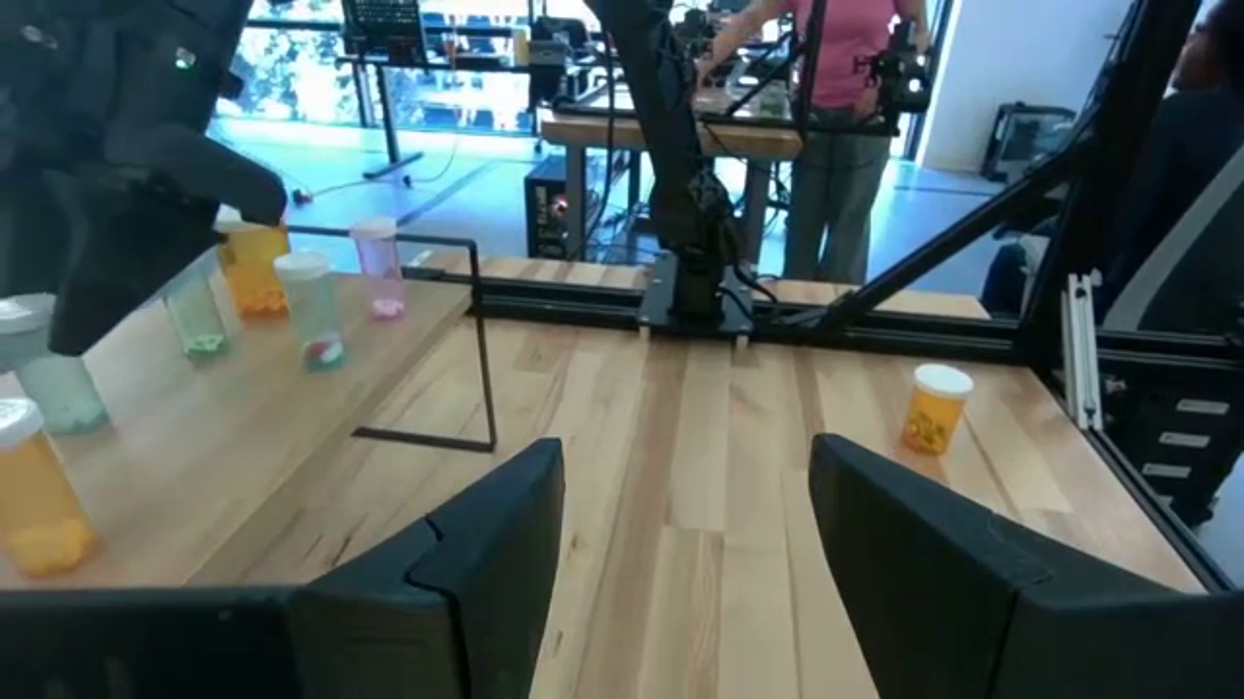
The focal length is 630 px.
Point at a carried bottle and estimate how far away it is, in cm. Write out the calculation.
Position in the image: (53, 377)
Opposite edges: (12, 298), (76, 431)
Span in the image = sqrt((76 - 12)^2 + (431 - 298)^2) = 148 px
Physical span ≈ 6.5 cm
Distance = focal length * physical span / span in the image = 630 * 6.5 / 148 = 27.7 cm
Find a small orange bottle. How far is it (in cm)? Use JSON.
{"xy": [49, 536], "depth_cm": 21.9}
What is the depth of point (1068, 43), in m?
4.32
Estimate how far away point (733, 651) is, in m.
0.37
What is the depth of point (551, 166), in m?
3.00
